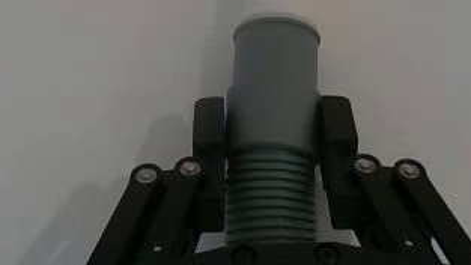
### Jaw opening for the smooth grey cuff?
2.4cm

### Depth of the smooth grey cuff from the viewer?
16.8cm

